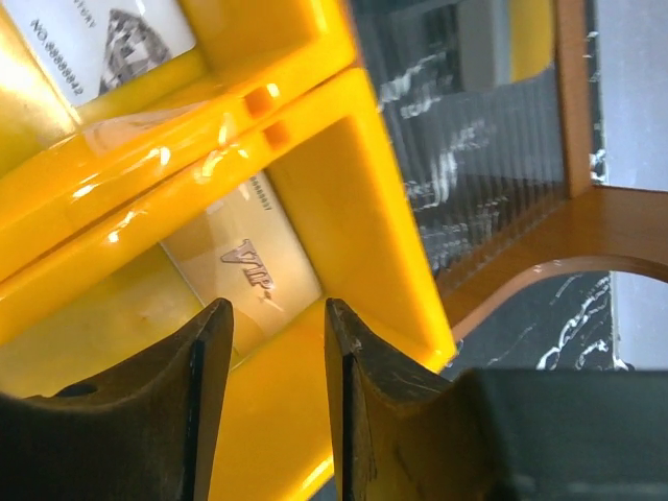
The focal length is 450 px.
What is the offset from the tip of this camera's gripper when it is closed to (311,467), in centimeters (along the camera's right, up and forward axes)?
(1.1, -5.8, 1.2)

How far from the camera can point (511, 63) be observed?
0.226 meters

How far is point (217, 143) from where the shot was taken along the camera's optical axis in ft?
0.369

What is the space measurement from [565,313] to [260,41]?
0.358 metres

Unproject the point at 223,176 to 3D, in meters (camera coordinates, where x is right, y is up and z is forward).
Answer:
(-0.028, 0.019, 0.114)

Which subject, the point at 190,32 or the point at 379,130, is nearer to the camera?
the point at 379,130

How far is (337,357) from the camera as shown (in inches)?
4.24

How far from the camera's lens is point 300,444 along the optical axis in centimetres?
17.0

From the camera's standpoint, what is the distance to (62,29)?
0.146 m

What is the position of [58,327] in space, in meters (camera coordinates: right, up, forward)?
(-0.105, -0.029, 0.164)

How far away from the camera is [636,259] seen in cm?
24.4

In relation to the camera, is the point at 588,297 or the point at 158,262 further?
the point at 588,297

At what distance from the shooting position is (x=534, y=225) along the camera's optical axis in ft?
0.998

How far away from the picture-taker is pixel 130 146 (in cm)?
10.3

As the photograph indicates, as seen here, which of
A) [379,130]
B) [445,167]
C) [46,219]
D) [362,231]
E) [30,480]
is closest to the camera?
[30,480]

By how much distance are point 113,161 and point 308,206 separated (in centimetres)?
9.6

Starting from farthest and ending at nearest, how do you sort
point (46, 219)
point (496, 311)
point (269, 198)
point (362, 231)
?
point (496, 311)
point (269, 198)
point (362, 231)
point (46, 219)

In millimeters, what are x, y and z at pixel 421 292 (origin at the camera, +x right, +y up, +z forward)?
(32, -16, 170)

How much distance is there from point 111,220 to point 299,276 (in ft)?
0.408

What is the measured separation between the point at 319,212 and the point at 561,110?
0.205 m

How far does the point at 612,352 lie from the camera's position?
474 millimetres

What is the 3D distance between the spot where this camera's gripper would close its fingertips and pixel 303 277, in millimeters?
73

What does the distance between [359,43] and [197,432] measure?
0.184 m

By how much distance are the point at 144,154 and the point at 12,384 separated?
0.119 meters

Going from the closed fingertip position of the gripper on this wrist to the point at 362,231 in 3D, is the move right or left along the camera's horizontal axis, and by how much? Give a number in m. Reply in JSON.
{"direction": "right", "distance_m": 0.030}

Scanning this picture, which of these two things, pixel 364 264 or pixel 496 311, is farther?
pixel 496 311

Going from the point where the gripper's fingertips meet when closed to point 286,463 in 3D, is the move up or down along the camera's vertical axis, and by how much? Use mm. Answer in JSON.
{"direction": "down", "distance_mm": 59}
